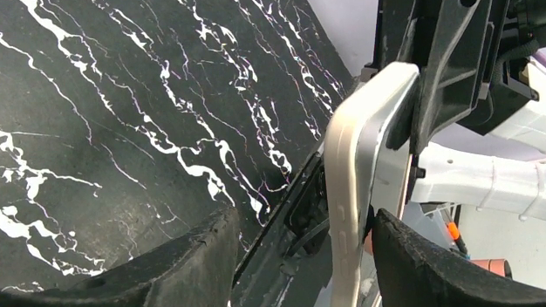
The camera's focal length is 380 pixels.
Tell me whether the phone near (366, 168) is left or right of the end effector.
Options: right | left
right
